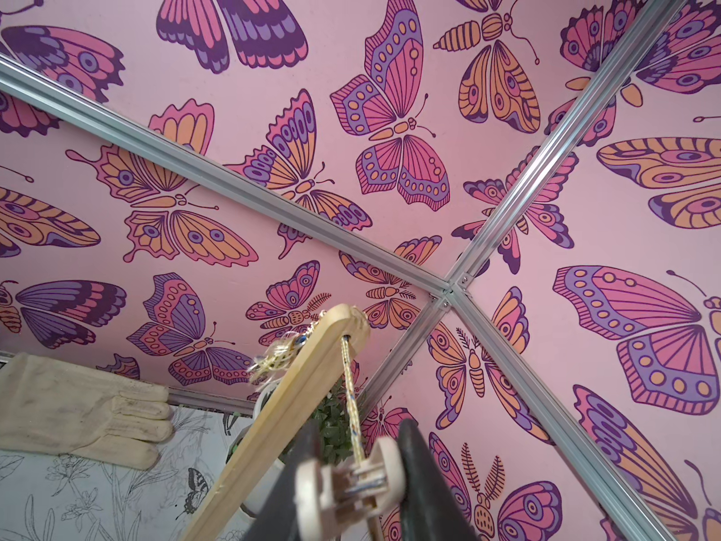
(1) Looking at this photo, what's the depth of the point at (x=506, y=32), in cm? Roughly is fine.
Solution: 45
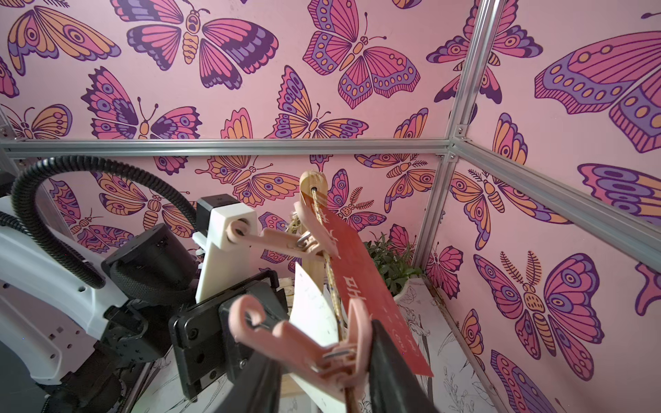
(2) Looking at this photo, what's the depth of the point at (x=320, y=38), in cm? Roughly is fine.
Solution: 48
